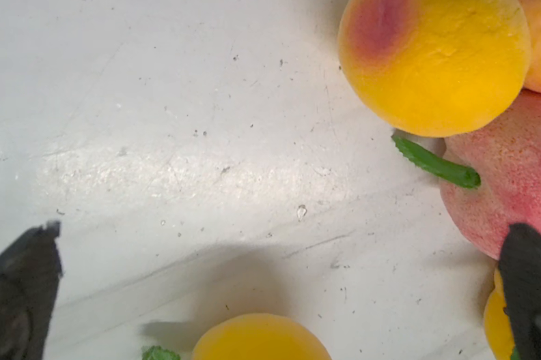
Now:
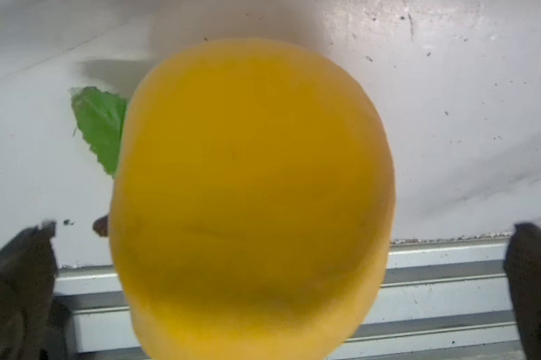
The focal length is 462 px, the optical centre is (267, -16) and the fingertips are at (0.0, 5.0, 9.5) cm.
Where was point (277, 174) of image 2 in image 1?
out of view
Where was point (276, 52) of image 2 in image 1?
[276, 325]
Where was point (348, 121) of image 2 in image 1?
out of view
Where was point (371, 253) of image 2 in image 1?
out of view
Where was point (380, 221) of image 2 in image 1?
out of view
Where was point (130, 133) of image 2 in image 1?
out of view
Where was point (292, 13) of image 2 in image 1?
[279, 288]
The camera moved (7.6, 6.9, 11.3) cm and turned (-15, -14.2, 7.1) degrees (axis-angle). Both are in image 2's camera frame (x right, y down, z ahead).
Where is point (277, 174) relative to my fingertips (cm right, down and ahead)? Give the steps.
Same point in image 1: out of view, so can't triangulate
Estimated depth ≈ 9.5 cm
Right of the camera ≈ 0.2 cm
Down from the camera ≈ 3.7 cm
Offset = (right, down, depth) - fingertips = (0.2, 3.7, 9.5) - (0.0, 5.0, 9.5) = (0.2, -1.3, 0.0) cm
Between the fingers? maybe
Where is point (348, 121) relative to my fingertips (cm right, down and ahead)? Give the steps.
Same point in image 1: out of view, so can't triangulate
Estimated depth ≈ 10.4 cm
Right of the camera ≈ 1.8 cm
Down from the camera ≈ 2.9 cm
Offset = (right, down, depth) - fingertips = (1.8, 2.9, 10.4) - (0.0, 5.0, 9.5) = (1.8, -2.1, 0.9) cm
Between the fingers? no
